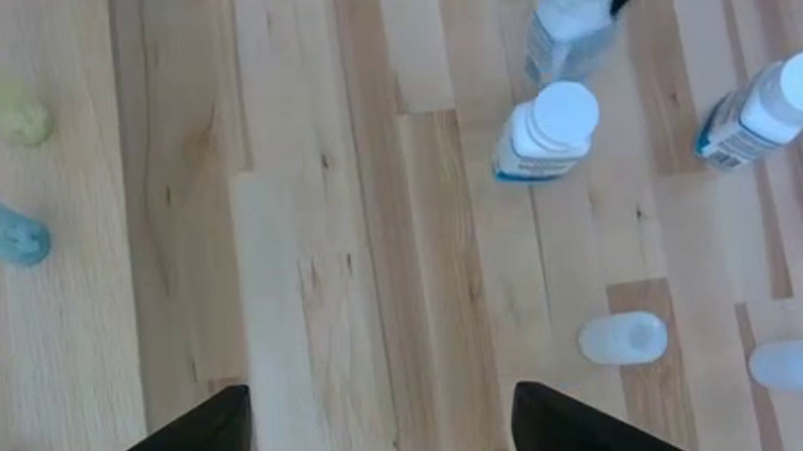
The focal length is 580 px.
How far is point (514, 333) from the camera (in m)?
0.416
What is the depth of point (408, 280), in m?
0.421
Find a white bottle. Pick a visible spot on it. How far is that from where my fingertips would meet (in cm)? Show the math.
Where the fingertips would meet: at (383, 412), depth ≈ 11.0 cm
White bottle: at (798, 88), depth ≈ 34.5 cm
Forward = object depth - fingertip depth = 34.5 - 11.0 = 23.5 cm
Right of the fingertips ≈ 27.2 cm
Down from the fingertips ≈ -15.3 cm
Total distance = √(forward² + right² + down²) = √(23.5² + 27.2² + (-15.3)²) = 39.1 cm
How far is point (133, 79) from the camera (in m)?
0.440
